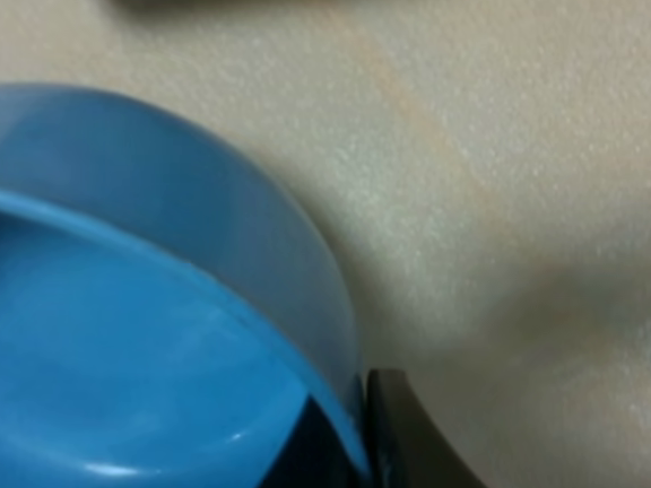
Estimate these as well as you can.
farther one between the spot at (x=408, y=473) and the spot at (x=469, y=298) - The spot at (x=469, y=298).
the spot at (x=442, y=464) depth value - 8.6 cm.
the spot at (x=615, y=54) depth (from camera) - 15.1 cm.
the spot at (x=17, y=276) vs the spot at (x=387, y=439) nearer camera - The spot at (x=387, y=439).
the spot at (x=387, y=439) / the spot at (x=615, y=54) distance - 10.5 cm.
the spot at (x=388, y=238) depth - 17.1 cm.
